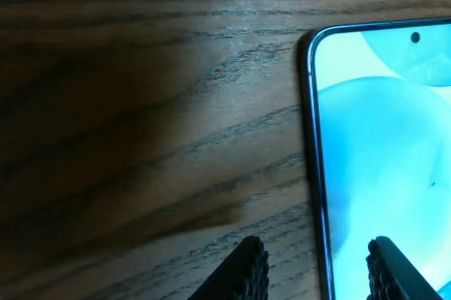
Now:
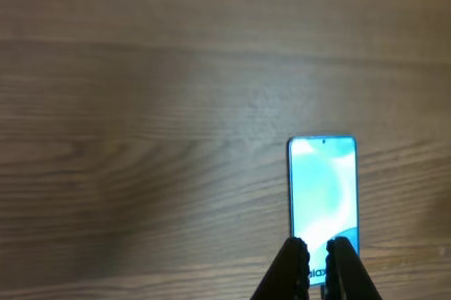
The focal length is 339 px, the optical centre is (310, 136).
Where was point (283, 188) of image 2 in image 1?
[295, 193]
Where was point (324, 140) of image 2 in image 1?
[417, 34]
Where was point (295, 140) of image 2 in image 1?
[328, 37]
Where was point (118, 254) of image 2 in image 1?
out of view
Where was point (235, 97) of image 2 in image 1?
out of view
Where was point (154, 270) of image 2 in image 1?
out of view
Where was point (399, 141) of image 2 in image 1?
out of view
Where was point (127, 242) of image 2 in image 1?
out of view
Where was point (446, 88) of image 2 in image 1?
out of view
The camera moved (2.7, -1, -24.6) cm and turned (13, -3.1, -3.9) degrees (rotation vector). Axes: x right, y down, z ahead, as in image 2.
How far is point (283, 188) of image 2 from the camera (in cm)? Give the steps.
Same point in image 1: (295, 193)
Lens distortion: small
Corrected for the turn = (295, 193) rotated by (-13, 3.1, 3.9) degrees = (306, 276)
Shift in y = 276 - 188 = 88 px
Pixels from centre = 276 - 136 = 140 px
Depth = (focal length · move down - pixels from centre · move ahead) / shift = (339 · (-1) - 140 · (-24.6)) / 88 = (-339 - (-3444)) / 88 = 3105 / 88 = 35.3 cm
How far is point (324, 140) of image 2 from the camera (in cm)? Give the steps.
Same point in image 1: (417, 34)
Lens distortion: small
Corrected for the turn = (417, 34) rotated by (-13, 3.1, 3.9) degrees = (437, 121)
Shift in x = 437 - 324 = 113 px
Pixels from centre = 437 - 310 = 127 px
Depth = (focal length · move right - pixels from centre · move ahead) / shift = (339 · 2.7 - 127 · (-24.6)) / 113 = (915.3 - (-3124.2)) / 113 = 4039.5 / 113 = 35.7 cm
